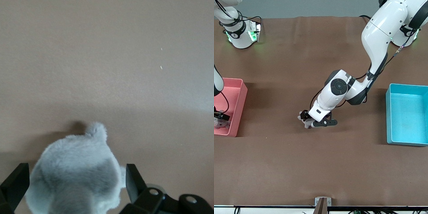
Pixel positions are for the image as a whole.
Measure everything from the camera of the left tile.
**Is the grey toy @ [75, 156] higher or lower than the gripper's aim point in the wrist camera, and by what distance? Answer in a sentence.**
Measured in the wrist cam image, the grey toy @ [75, 156]'s vertical distance from the end effector's aim line is 0.023 meters up.

